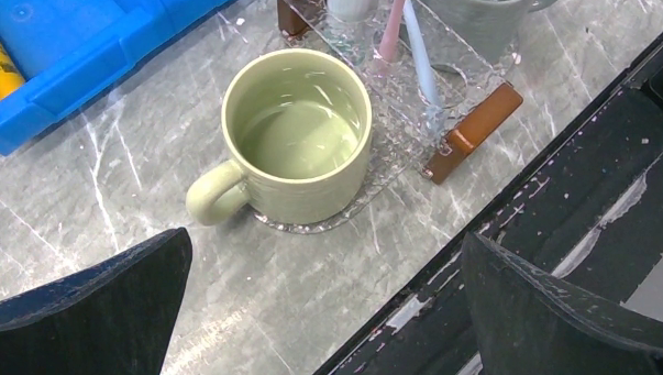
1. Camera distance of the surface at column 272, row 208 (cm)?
33
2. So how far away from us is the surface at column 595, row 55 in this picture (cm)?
42
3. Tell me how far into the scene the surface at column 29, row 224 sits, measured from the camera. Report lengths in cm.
35
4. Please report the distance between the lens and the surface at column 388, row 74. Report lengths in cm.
33
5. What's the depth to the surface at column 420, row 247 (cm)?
36
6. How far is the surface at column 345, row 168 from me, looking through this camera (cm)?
28
